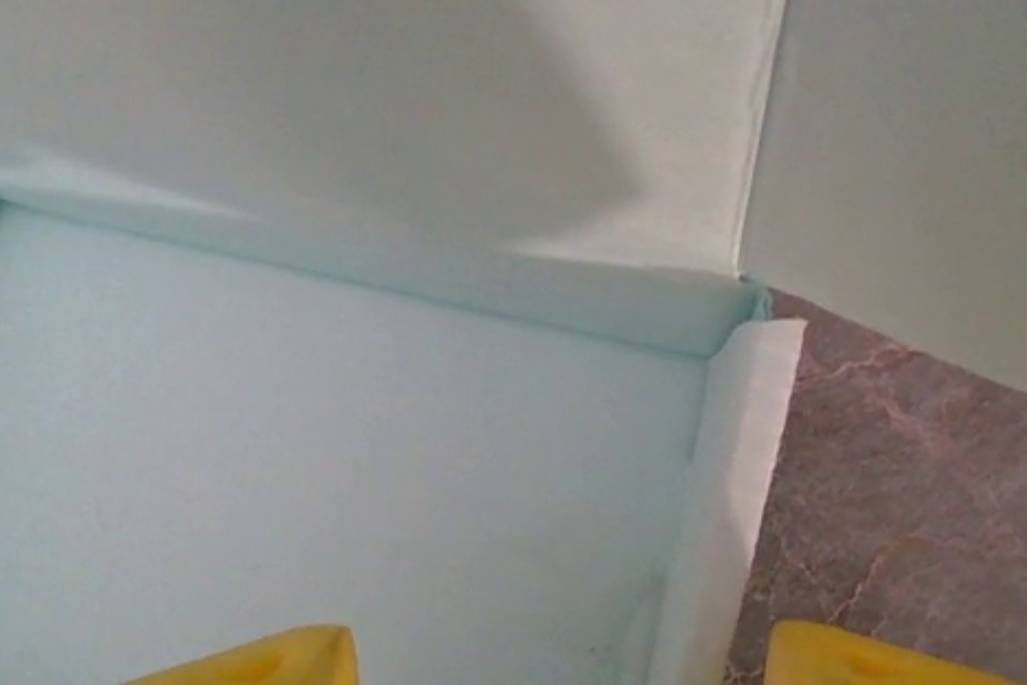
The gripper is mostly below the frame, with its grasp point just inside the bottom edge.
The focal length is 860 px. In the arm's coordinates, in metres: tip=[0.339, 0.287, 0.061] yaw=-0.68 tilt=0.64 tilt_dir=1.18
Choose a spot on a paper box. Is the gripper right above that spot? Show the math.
Paper box: pixel (369, 429)
Where the gripper would land: (616, 604)
Offset right in the image: about -0.042 m
Offset up in the image: about 0.028 m
Image right, in the arm's axes = (cos(yaw), sin(yaw)) = (cos(-0.68), sin(-0.68)) = (0.778, -0.629)
Image up, in the arm's axes = (-sin(yaw), cos(yaw)) = (0.629, 0.778)
Move = offset right * image right + offset up * image up = -0.042 * (0.778, -0.629) + 0.028 * (0.629, 0.778) = (-0.015, 0.048) m
New position = tip + move = (0.339, 0.287) + (-0.015, 0.048) = (0.324, 0.335) m
Length of the move = sqrt((-0.015)^2 + 0.048^2) = 0.050 m
Lined up (within 0.02 m)? 0.050 >= 0.02, so no
